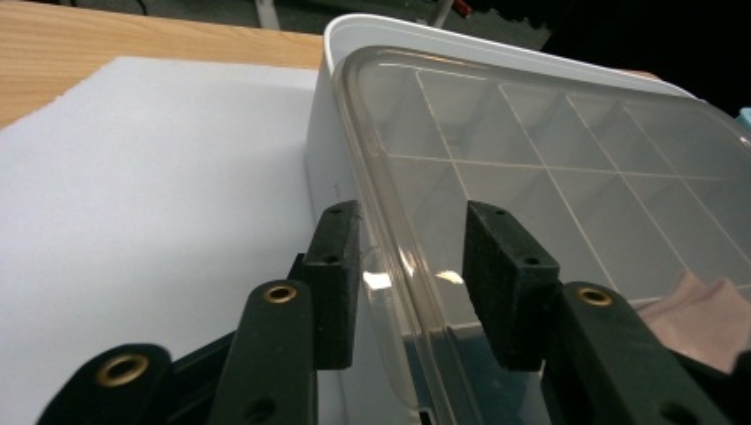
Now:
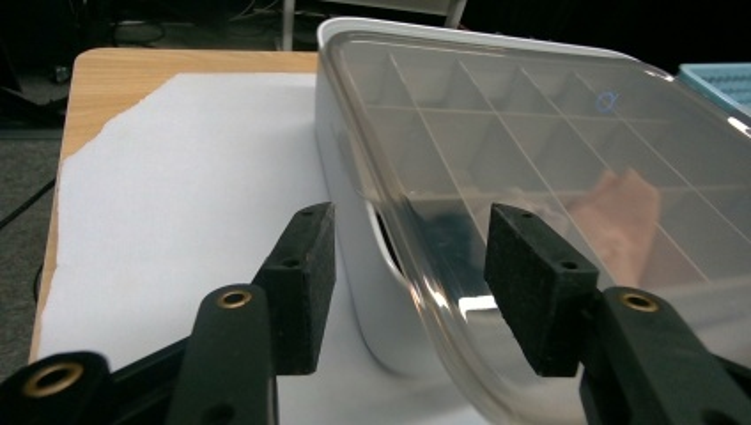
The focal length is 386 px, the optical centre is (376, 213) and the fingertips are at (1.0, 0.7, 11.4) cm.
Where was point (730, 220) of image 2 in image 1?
out of view
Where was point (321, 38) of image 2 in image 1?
[329, 41]
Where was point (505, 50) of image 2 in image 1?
[554, 79]
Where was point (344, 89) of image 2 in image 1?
[360, 133]
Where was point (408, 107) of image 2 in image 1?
[441, 157]
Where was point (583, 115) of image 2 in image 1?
[639, 172]
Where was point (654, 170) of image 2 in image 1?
[719, 251]
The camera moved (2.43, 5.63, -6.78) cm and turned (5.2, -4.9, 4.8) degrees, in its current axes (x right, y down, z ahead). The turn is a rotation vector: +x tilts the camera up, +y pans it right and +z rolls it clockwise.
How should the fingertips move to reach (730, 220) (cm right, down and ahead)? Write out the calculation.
In image 1: out of view, so can't triangulate
Depth by eye ≈ 25.2 cm
Right of the camera ≈ 23.4 cm
Down from the camera ≈ 0.5 cm
From the fingertips = (right, down, depth) - fingertips = (23.4, 0.5, 25.2) - (1.0, 0.7, 11.4) = (22.4, -0.2, 13.8) cm
Between the fingers? no
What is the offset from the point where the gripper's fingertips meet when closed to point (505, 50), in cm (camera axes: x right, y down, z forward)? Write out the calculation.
In image 1: (554, 79)
Lens distortion: small
Corrected for the turn = (554, 79) rotated by (-5.2, 4.9, -4.8) degrees = (579, 97)
Shift in x = 579 - 505 = 74 px
Pixels from centre = 579 - 376 = 203 px
Depth = (focal length * move right - pixels from centre * move ahead) / shift = (386 * 2.43 - 203 * (-6.78)) / 74 = (937.98 - (-1376.34)) / 74 = 2314.32 / 74 = 31.3 cm
Right of the camera = (x - centre x) * depth / focal length = (505 - 376) * 31.3 / 386 = 10.5 cm
Down from the camera = (y - centre y) * depth / focal length = (50 - 213) * 31.3 / 386 = -13.2 cm
From the fingertips = (right, down, depth) - fingertips = (10.5, -13.2, 31.3) - (1.0, 0.7, 11.4) = (9.5, -13.9, 19.9) cm
Between the fingers? no
